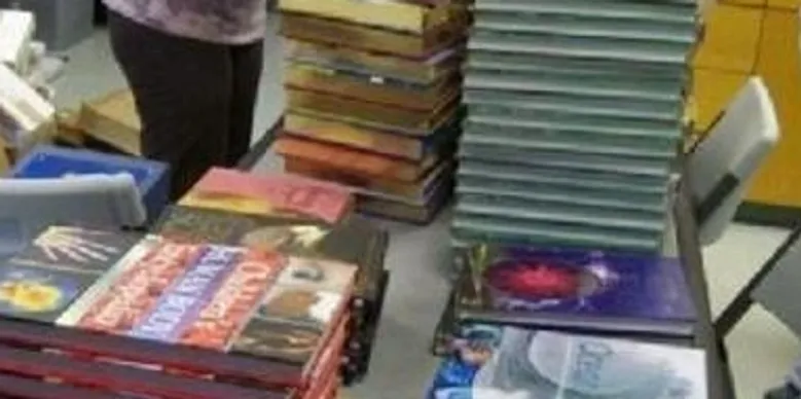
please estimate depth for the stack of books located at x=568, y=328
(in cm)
231.4 cm

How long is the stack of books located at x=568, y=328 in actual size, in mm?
291 mm

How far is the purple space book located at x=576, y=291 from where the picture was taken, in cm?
239.2 cm

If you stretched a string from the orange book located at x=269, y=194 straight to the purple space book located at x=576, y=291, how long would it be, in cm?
40.4 cm

